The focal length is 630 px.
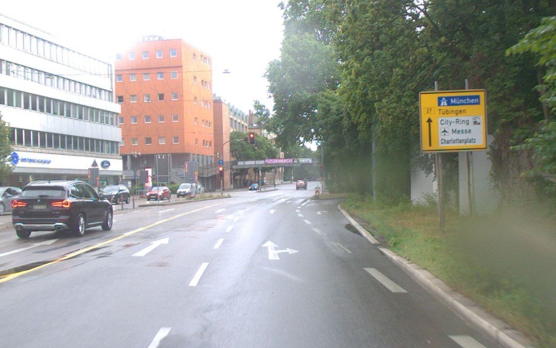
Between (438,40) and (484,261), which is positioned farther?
(438,40)

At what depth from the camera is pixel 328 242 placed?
17.6m

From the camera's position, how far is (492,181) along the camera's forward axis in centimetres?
2192

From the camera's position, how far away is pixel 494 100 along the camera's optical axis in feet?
59.4

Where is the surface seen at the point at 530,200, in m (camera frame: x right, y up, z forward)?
(7.31, -0.72, 17.88)

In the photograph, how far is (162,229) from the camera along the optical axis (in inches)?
862

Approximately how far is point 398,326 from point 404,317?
0.54m

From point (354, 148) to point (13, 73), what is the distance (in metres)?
42.0

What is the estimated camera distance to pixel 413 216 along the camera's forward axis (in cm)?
2428

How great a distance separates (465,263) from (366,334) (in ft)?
9.69

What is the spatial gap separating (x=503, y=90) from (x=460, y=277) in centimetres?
995

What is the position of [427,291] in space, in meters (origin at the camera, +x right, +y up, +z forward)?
(2.31, -1.72, 9.62)

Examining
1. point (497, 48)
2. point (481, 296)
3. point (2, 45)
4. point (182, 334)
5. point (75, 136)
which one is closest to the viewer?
point (182, 334)

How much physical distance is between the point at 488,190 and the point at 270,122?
57.0 meters

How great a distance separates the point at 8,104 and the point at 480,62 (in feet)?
176

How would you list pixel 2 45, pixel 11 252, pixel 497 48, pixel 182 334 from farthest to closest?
pixel 2 45 → pixel 497 48 → pixel 11 252 → pixel 182 334

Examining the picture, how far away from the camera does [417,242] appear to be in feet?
49.5

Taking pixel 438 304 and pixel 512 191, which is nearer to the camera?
pixel 438 304

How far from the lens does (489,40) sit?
1858 centimetres

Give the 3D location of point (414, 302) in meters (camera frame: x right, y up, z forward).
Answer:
(1.93, -1.72, 8.81)

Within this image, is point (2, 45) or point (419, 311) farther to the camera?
point (2, 45)

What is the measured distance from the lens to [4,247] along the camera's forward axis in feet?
52.5

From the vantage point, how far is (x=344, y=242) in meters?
18.0
